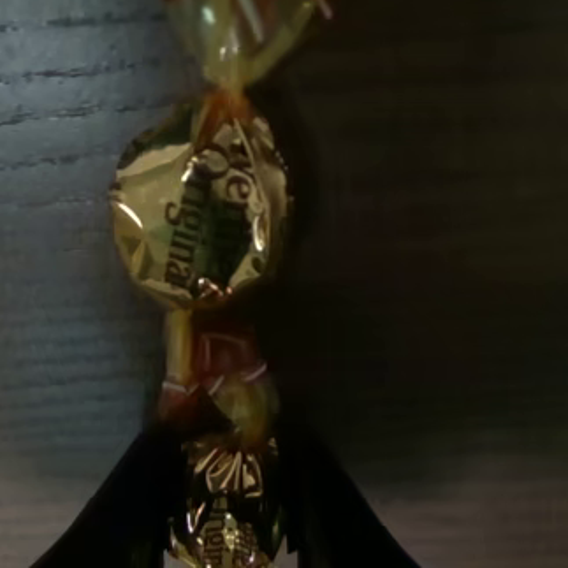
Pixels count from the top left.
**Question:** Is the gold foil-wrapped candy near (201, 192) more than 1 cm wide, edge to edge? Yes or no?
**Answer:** Yes

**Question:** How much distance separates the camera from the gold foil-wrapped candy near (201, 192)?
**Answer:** 6.6 cm

